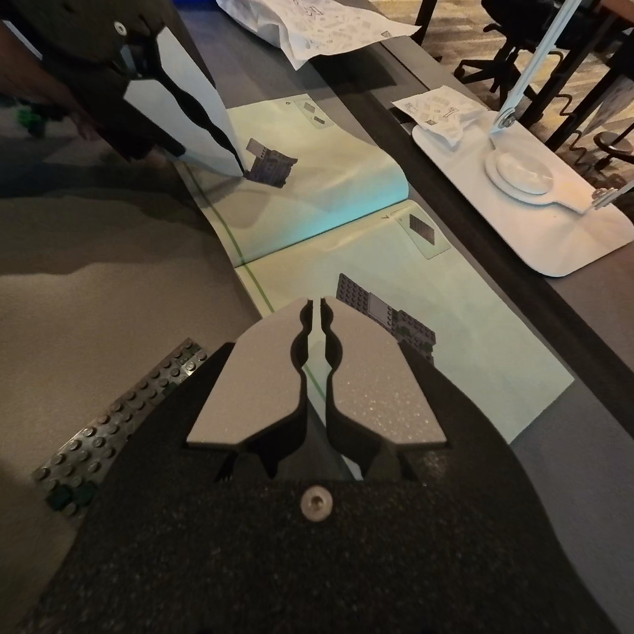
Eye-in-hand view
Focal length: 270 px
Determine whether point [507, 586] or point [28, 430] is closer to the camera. Point [507, 586], it seems.
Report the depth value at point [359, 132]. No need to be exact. It's roughly 12 in from the lens.
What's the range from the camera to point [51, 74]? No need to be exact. About 6 in.
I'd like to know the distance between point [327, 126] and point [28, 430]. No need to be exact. 14 in
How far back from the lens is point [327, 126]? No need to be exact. It's 11 in away.
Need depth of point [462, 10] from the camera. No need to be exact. It's about 100 in away.
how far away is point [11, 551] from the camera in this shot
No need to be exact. Estimated at 5 in.
